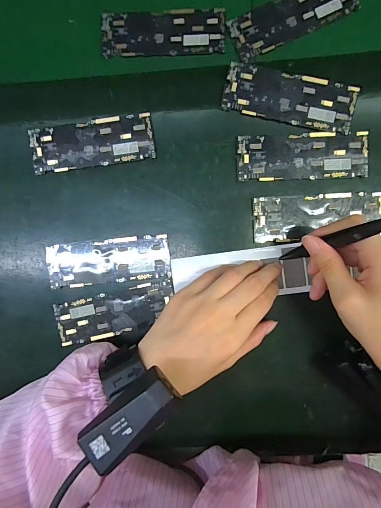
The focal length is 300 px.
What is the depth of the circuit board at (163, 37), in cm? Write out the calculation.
Endpoints: (101, 36), (226, 30)
True size: about 12.4 cm
Size in pixels = sqrt((226 - 101)^2 + (36 - 30)^2) = 125 px
Distance = focal length * true size / size in pixels = 300 * 12.4 / 125 = 29.8 cm
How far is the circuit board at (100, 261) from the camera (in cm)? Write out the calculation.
Endpoints: (46, 268), (170, 254)
True size: about 12.6 cm
Size in pixels = sqrt((170 - 46)^2 + (268 - 254)^2) = 125 px
Distance = focal length * true size / size in pixels = 300 * 12.6 / 125 = 30.2 cm
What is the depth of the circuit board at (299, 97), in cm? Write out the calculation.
Endpoints: (224, 86), (354, 111)
True size: about 12.7 cm
Size in pixels = sqrt((354 - 224)^2 + (111 - 86)^2) = 132 px
Distance = focal length * true size / size in pixels = 300 * 12.7 / 132 = 28.9 cm
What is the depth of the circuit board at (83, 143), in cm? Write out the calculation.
Endpoints: (31, 152), (154, 135)
True size: about 12.4 cm
Size in pixels = sqrt((154 - 31)^2 + (152 - 135)^2) = 124 px
Distance = focal length * true size / size in pixels = 300 * 12.4 / 124 = 30.0 cm
